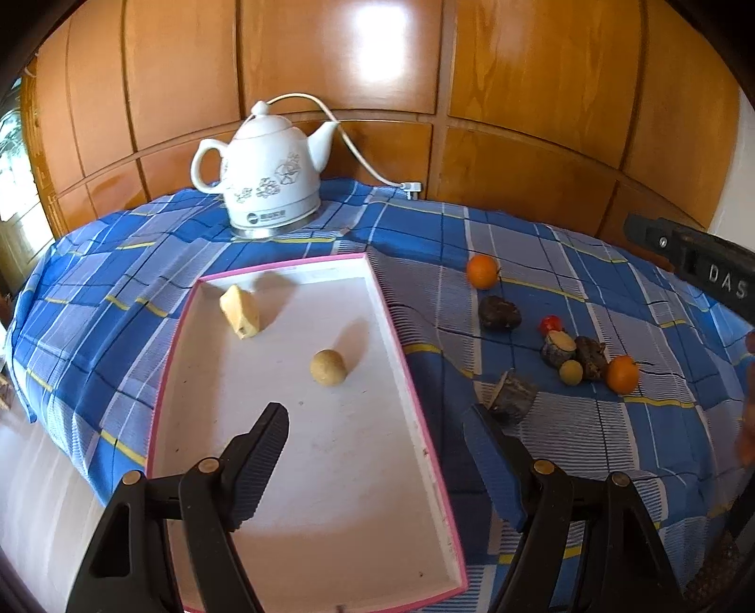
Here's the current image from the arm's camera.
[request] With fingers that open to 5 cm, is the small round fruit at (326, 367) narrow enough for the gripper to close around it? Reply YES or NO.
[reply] YES
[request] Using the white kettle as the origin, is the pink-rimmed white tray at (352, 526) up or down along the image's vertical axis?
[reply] down
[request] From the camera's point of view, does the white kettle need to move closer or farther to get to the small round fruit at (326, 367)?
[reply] closer
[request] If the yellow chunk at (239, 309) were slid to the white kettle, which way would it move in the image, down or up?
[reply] up
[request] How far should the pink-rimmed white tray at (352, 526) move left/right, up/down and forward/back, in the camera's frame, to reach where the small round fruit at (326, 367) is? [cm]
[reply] 2.1 cm left, 9.5 cm up, 5.6 cm forward
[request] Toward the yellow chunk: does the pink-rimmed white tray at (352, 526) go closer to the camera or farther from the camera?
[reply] farther
